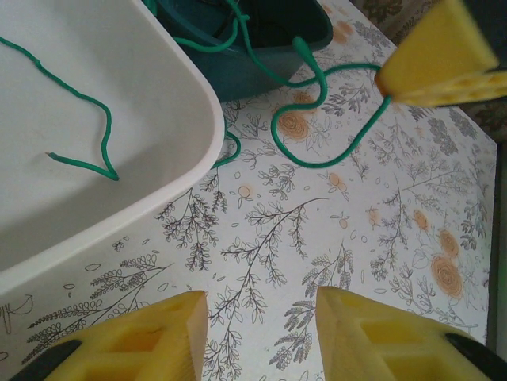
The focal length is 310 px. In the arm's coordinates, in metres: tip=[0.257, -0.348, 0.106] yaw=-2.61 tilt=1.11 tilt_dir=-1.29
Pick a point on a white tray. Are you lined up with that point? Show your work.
White tray: pixel (108, 48)
Where the gripper would land if it went straight down: (186, 343)
Gap right in the picture ≈ -0.080 m
Gap up in the picture ≈ 0.158 m
Picture right, in the arm's axes = (cos(yaw), sin(yaw)) = (cos(-2.61), sin(-2.61)) = (-0.862, -0.507)
Picture up, in the arm's axes = (-sin(yaw), cos(yaw)) = (0.507, -0.862)
Move = gap right × picture right + gap up × picture up = -0.080 × (-0.862, -0.507) + 0.158 × (0.507, -0.862) = (0.149, -0.096) m
Goal = tip + move = (0.257, -0.348) + (0.149, -0.096) = (0.406, -0.444) m
Length of the move = √(0.149² + (-0.096)²) = 0.177 m
Lined up (within 0.02 m)? 0.177 ≥ 0.02, so no
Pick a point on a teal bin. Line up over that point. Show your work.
Teal bin: pixel (203, 21)
Where the gripper would land if it went straight down: (186, 343)
Gap right in the picture ≈ -0.024 m, ignoring height (the point only appears right of the landing spot because of the viewpoint)
Gap up in the picture ≈ 0.274 m
Picture right, in the arm's axes = (cos(yaw), sin(yaw)) = (cos(-2.61), sin(-2.61)) = (-0.862, -0.507)
Picture up, in the arm's axes = (-sin(yaw), cos(yaw)) = (0.507, -0.862)
Move = gap right × picture right + gap up × picture up = -0.024 × (-0.862, -0.507) + 0.274 × (0.507, -0.862) = (0.160, -0.224) m
Goal = tip + move = (0.257, -0.348) + (0.160, -0.224) = (0.417, -0.572) m
Length of the move = √(0.160² + (-0.224)²) = 0.275 m
Lined up before moving (within 0.02 m)? 0.275 ≥ 0.02, so no
